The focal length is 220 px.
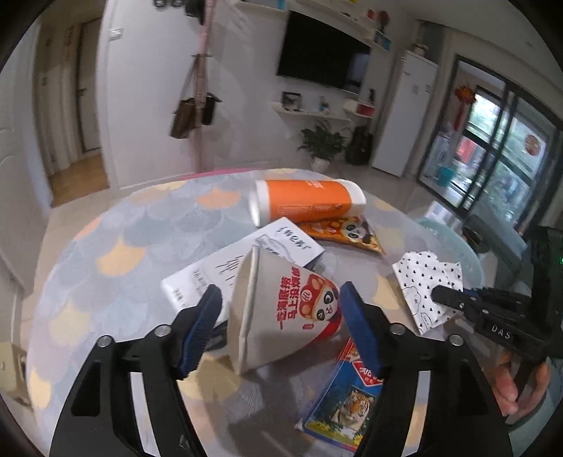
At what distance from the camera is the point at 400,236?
0.282 meters

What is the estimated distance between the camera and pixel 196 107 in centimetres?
108.6

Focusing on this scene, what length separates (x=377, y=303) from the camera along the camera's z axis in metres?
0.197

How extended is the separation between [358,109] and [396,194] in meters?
1.034

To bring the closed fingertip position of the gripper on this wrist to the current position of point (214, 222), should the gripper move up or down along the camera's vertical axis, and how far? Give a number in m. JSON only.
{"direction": "up", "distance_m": 0.047}

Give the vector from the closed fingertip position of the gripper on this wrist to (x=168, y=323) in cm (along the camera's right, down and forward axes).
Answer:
(-9.2, 3.9, 1.7)

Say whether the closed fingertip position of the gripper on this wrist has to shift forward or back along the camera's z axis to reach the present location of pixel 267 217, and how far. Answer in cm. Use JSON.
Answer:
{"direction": "forward", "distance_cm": 8.6}

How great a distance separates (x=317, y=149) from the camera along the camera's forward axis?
6.311ft

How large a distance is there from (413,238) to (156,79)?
1.591 metres

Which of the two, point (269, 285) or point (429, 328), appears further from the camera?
point (429, 328)

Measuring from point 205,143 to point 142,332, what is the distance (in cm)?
167.8

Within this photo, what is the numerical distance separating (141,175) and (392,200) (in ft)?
7.632

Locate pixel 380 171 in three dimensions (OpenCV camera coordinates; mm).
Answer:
(1322, -816, 2598)

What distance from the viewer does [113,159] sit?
114.9cm

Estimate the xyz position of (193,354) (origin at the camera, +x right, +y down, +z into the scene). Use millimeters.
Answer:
(-34, 47, 69)

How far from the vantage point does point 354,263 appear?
23.3cm

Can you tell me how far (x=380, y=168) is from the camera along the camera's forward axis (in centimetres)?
255.1

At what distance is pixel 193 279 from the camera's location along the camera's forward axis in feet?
0.466

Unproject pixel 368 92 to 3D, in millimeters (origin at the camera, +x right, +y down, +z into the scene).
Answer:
(1024, -1645, 1991)

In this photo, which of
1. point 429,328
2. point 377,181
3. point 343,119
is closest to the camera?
point 429,328

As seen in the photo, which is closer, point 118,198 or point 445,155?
point 118,198

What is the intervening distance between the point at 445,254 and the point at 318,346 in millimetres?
263

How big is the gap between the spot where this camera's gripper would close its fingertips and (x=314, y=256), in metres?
0.060

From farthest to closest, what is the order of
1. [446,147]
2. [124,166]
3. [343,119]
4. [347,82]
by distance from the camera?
[446,147] → [343,119] → [347,82] → [124,166]

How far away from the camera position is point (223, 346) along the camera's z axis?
14.6cm

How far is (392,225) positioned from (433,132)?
3056mm
